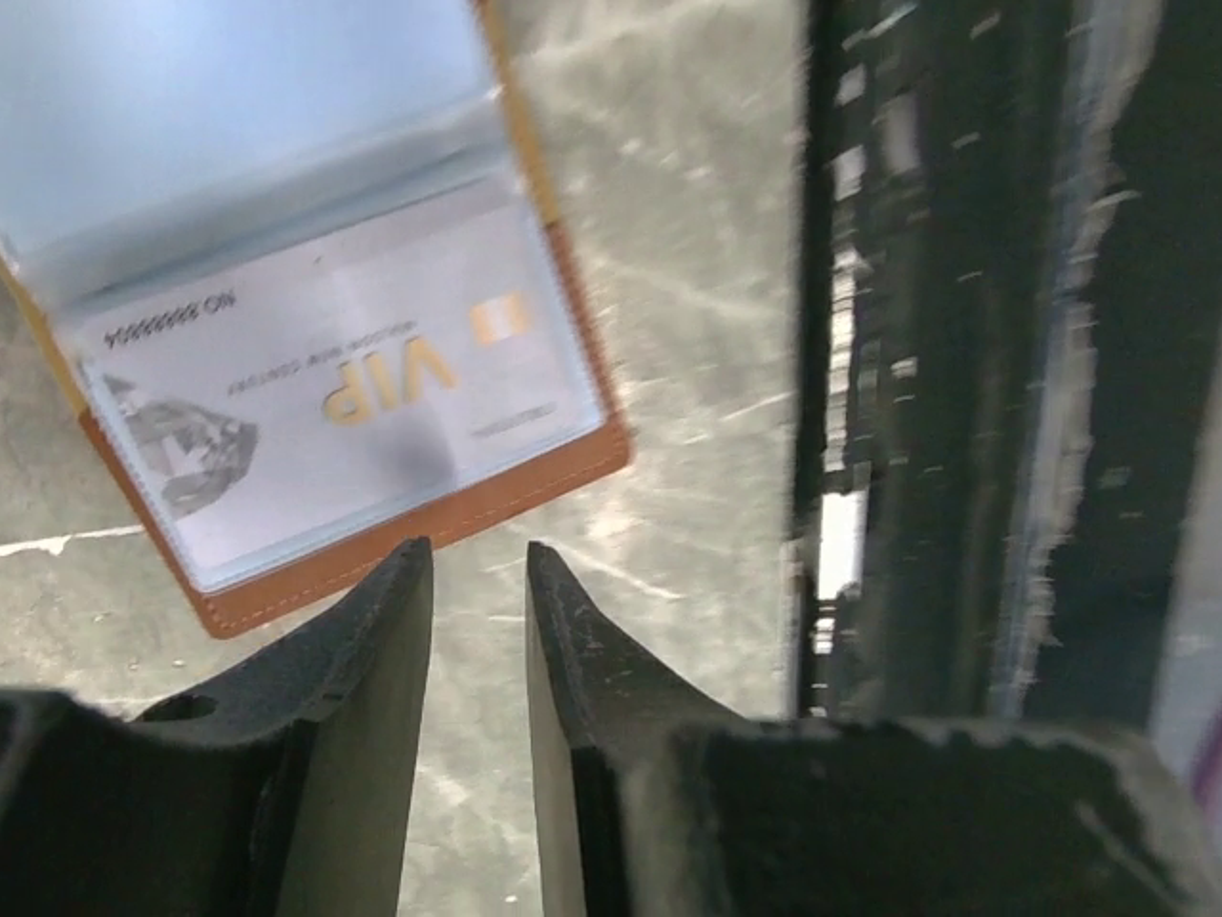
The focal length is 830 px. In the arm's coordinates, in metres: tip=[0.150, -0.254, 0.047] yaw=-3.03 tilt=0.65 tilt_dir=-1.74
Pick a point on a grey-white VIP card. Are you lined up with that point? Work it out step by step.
Grey-white VIP card: pixel (346, 392)
Going straight down, the gripper lands at: (454, 502)
Gap right in the image ≈ -0.021 m
Gap up in the image ≈ 0.026 m
Image right, in the arm's axes = (cos(yaw), sin(yaw)) = (cos(-3.03), sin(-3.03)) = (-0.994, -0.111)
Image up, in the arm's axes = (-sin(yaw), cos(yaw)) = (0.111, -0.994)
Move = gap right * image right + gap up * image up = -0.021 * (-0.994, -0.111) + 0.026 * (0.111, -0.994) = (0.024, -0.024) m
New position = tip + move = (0.150, -0.254) + (0.024, -0.024) = (0.174, -0.278) m
Length of the move = sqrt(0.024^2 + (-0.024)^2) = 0.034 m
Lined up (within 0.02 m)? 0.034 >= 0.02, so no
